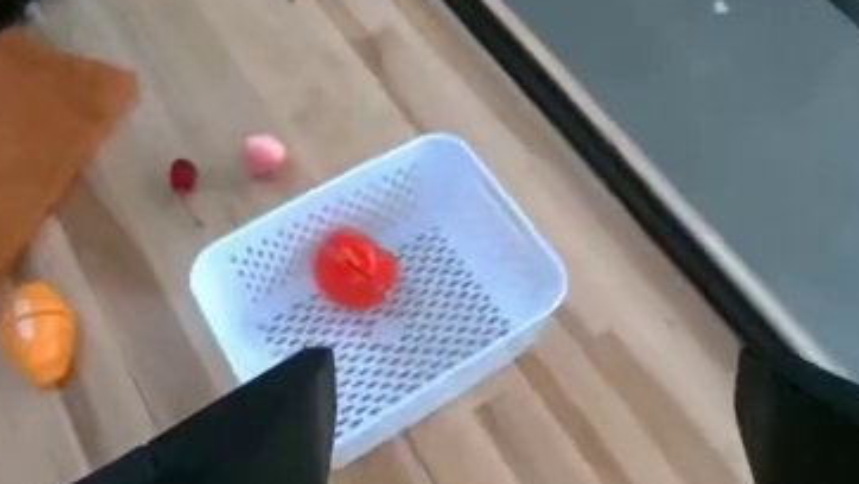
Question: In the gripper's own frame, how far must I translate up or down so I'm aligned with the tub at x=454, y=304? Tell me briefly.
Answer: Shift 17.4 centimeters down.

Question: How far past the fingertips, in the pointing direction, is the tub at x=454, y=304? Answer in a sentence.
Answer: The remaining forward travel before the fingers are even with the tub at x=454, y=304 is 40.0 centimeters.

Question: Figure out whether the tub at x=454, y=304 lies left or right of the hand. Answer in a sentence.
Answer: The side of the gripper that the tub at x=454, y=304 is on is the left.

